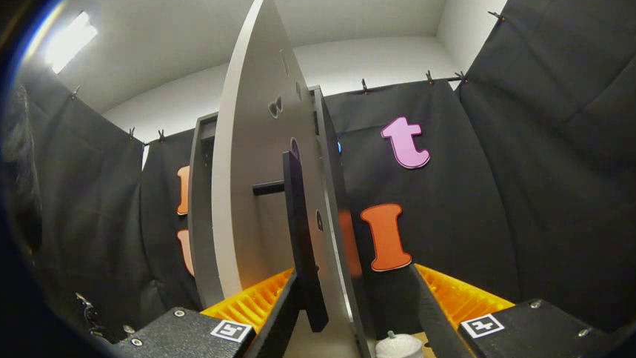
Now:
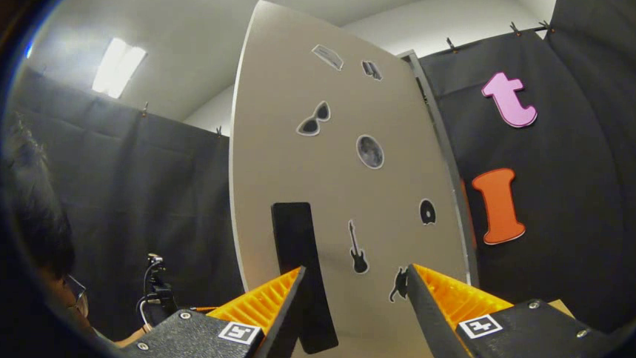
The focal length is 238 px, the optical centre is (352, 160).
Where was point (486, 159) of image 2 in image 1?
[374, 195]
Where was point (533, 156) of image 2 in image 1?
[421, 194]
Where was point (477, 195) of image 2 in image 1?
[364, 226]
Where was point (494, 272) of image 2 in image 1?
[379, 298]
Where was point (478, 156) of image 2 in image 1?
[367, 191]
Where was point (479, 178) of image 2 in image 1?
[367, 211]
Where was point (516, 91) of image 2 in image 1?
[413, 135]
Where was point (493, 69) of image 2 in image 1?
[397, 113]
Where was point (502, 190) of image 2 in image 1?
[389, 223]
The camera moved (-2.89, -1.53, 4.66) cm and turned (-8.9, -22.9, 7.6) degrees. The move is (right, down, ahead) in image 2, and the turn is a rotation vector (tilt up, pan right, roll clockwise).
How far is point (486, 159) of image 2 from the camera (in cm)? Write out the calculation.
In image 1: (374, 195)
Lens distortion: too large to triangulate
Estimated depth: about 57.9 cm
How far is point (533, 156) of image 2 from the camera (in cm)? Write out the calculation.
In image 1: (421, 194)
Lens distortion: too large to triangulate
Estimated depth: about 50.7 cm
